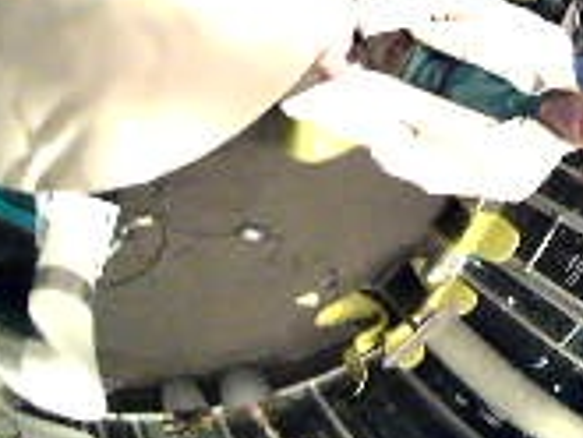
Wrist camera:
### How far into the scene is pixel (369, 302), counting from the camera? Give it in centimeters. No need to be exact.
257 cm

### Between pixel (418, 249) and pixel (489, 143), which is nearer the lens?
pixel (489, 143)

### What distance separates pixel (489, 143) from pixel (475, 93)? Give it in centimeters. No need to be exact.
12 cm

### I wonder if pixel (249, 93) is further away from the camera than pixel (475, 93).
no

### Depth to pixel (545, 26), please. Give it in centimeters. No need to be exact.
33 cm

### please estimate depth for pixel (528, 51)
Give it in centimeters. No need to be exact.
36 cm

